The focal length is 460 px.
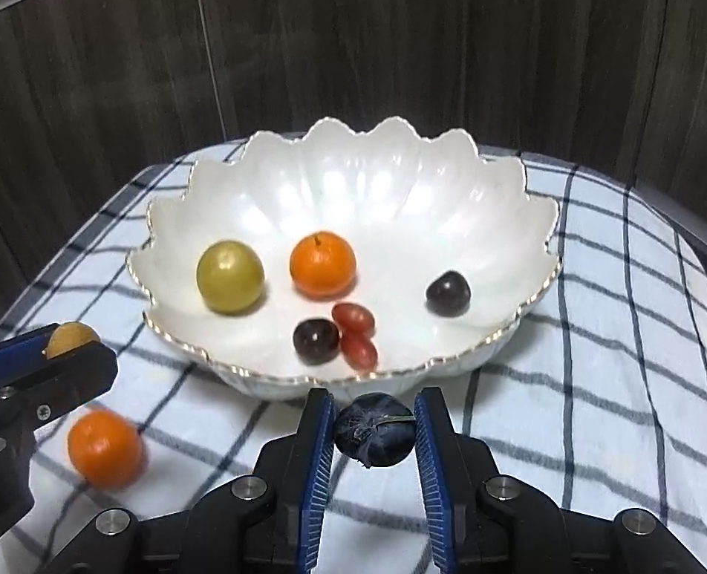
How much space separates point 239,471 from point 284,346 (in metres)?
0.087

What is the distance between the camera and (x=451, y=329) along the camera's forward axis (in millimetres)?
287

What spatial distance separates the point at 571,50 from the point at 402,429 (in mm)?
611

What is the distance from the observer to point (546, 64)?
0.572 m

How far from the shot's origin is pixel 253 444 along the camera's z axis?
0.245m

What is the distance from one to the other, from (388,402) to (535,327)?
202 mm

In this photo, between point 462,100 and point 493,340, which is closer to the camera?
point 493,340

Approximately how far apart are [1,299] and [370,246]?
2.184ft

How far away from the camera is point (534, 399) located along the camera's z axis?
0.247 m

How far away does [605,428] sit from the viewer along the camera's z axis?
0.223 metres

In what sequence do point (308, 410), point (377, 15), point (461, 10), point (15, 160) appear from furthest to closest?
point (461, 10)
point (377, 15)
point (15, 160)
point (308, 410)

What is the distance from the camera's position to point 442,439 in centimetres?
9.5

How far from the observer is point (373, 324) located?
282 mm

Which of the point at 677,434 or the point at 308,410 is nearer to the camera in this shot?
the point at 308,410

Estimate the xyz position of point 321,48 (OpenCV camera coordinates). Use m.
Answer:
(-0.052, -0.359, 0.626)

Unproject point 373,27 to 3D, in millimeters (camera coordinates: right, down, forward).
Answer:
(29, -406, 638)

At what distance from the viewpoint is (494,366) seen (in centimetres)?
27.0

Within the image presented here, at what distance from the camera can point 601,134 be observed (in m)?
0.533

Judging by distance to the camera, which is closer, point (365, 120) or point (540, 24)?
point (540, 24)

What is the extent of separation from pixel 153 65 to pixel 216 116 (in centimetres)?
12.6

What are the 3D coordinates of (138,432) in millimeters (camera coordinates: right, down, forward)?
(-133, 90, 251)

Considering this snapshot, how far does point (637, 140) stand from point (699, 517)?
0.477 metres

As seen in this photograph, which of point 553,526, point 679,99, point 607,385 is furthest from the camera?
point 679,99
